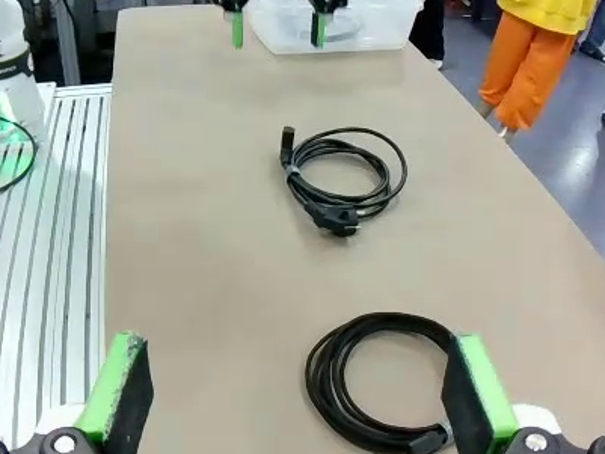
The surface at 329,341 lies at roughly 0.503 metres from the camera.
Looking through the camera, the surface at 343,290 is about 0.564 metres away.
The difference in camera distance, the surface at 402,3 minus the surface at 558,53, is -0.891 metres.
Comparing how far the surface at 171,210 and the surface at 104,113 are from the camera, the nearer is the surface at 171,210.
